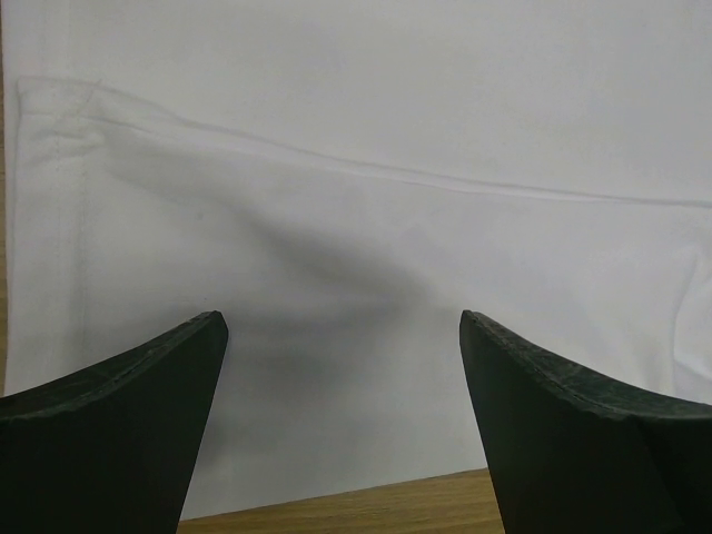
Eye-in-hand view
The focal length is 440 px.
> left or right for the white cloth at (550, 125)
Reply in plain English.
Right for the white cloth at (550, 125).
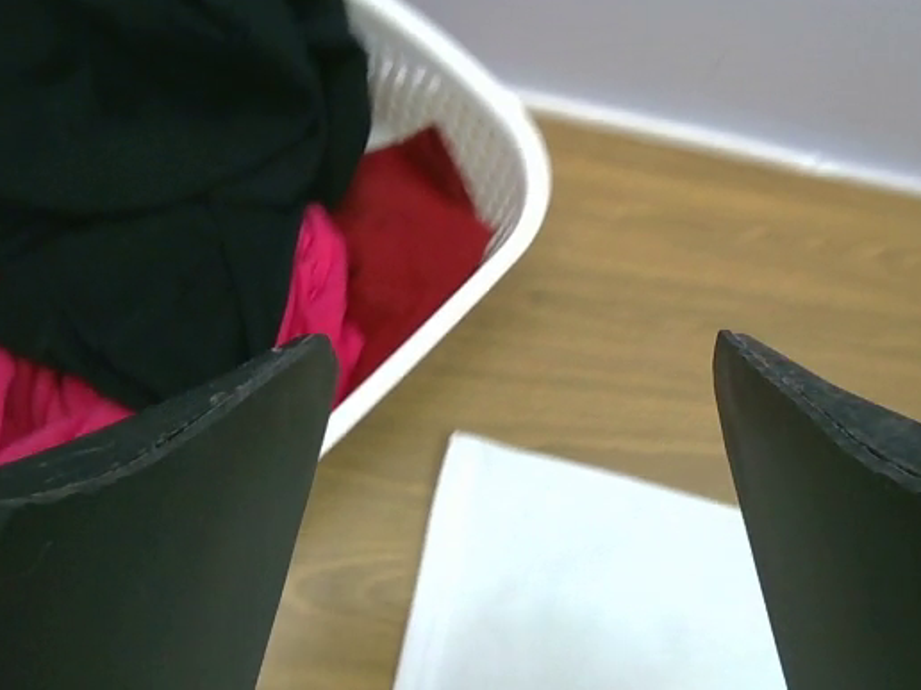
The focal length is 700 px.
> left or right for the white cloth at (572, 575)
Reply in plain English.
Right for the white cloth at (572, 575).
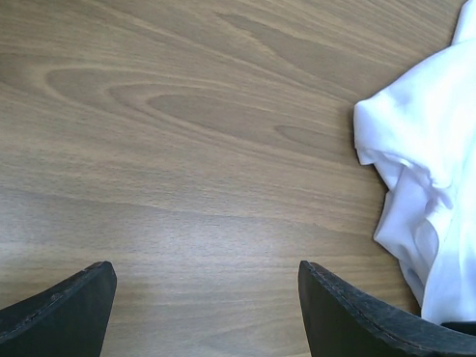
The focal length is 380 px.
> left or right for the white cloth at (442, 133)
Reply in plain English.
Right for the white cloth.
